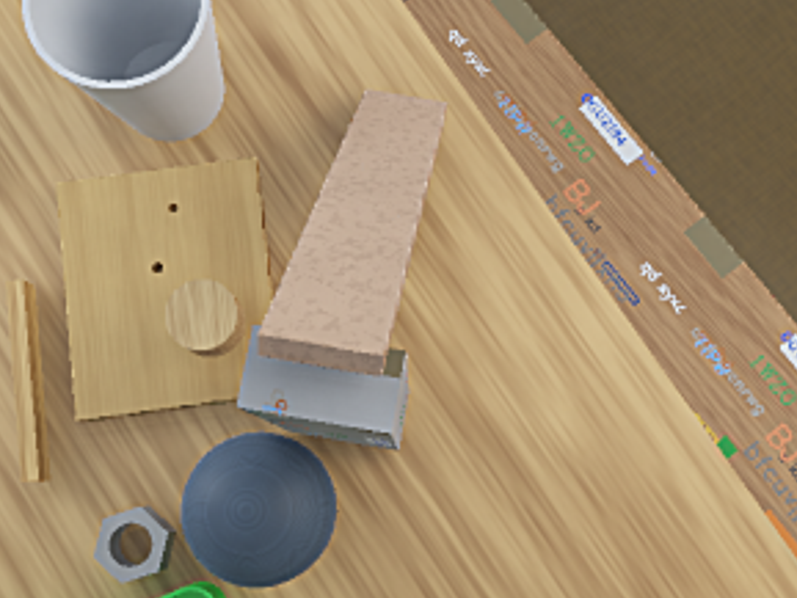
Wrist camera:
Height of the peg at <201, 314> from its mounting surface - 0.9 inches
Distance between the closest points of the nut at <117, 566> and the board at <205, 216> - 1.8 inches
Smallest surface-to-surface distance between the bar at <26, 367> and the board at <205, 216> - 0.7 inches
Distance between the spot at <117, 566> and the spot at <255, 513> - 3.8 inches
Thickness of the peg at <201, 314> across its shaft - 1.4 inches
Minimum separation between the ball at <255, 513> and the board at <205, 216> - 1.0 inches
